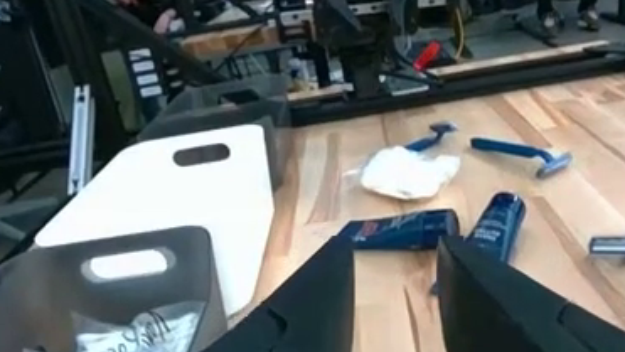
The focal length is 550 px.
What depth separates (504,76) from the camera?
29.74 inches

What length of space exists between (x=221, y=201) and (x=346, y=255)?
42.7cm

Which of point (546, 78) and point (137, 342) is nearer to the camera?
point (137, 342)

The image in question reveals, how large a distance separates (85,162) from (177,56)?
183 mm

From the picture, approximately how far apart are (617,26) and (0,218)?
422.9 cm

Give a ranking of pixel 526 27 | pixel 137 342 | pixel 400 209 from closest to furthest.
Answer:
pixel 137 342
pixel 400 209
pixel 526 27

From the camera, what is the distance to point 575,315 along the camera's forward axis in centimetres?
7.0

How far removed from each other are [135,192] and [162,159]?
59 mm

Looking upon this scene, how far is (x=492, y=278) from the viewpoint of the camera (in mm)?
83

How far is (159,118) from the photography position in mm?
633

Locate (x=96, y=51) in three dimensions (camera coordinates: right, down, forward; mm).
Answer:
(-281, -163, 743)

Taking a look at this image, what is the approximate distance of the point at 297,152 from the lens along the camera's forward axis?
67.8 centimetres

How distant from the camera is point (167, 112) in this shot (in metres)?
0.654

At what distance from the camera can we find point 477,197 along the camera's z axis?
481mm

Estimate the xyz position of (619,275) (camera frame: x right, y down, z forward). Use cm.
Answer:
(20.2, 6.6, 34.7)

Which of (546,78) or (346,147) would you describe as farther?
(546,78)

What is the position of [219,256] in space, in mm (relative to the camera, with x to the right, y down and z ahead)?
(-59, 52, 362)

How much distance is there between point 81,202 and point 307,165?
0.857 ft

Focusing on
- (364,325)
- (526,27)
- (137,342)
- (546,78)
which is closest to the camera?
(137,342)

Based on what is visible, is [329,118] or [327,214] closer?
[327,214]

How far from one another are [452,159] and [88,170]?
1.519 feet

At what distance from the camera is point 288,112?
2.318 ft

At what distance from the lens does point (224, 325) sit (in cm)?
35.1
